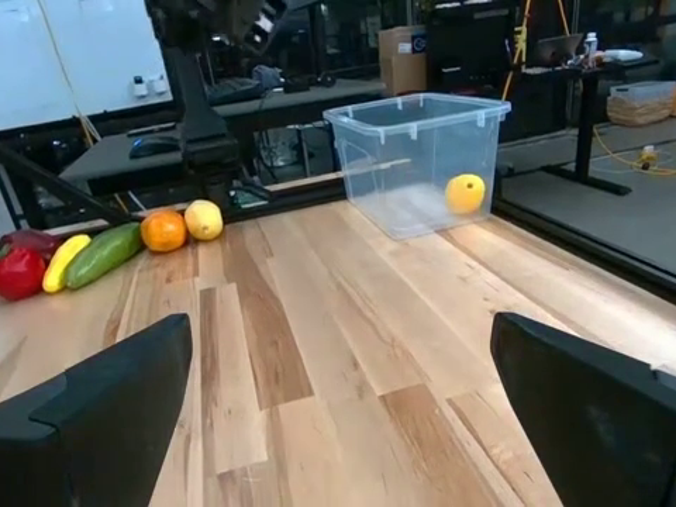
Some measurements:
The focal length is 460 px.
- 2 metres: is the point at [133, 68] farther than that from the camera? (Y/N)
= Y
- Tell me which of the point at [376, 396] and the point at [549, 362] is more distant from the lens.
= point at [376, 396]
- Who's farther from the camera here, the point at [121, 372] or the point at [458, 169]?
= point at [458, 169]
